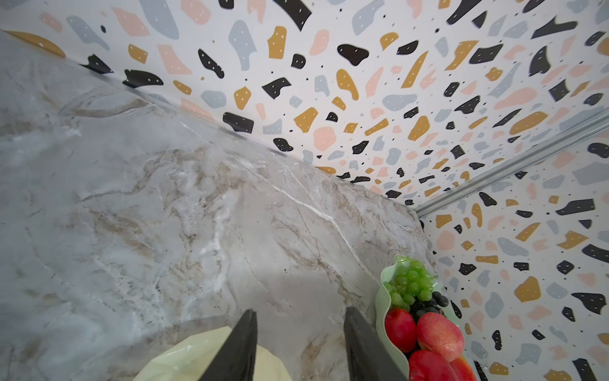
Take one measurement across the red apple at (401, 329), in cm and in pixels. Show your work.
Actual size ≈ 4.9 cm
Endpoints: (387, 335), (415, 324)
Size in pixels = sqrt((415 - 387)^2 + (335 - 324)^2) = 30 px
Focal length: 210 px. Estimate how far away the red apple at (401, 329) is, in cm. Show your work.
Distance = focal length * actual size / size in pixels = 210 * 4.9 / 30 = 34.3 cm
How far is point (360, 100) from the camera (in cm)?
38.5
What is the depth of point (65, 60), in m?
0.28
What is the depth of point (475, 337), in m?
0.58
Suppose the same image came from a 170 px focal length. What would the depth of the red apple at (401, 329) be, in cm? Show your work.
Distance = focal length * actual size / size in pixels = 170 * 4.9 / 30 = 27.8 cm
